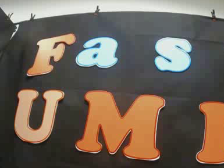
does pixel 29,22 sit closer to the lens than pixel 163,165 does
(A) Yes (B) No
B
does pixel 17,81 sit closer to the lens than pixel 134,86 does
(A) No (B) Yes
A
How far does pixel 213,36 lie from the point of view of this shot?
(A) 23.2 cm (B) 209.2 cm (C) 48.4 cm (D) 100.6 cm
D
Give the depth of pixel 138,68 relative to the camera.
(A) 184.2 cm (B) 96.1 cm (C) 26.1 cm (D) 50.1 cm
B
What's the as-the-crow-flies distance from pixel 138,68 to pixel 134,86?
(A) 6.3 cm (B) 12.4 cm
B
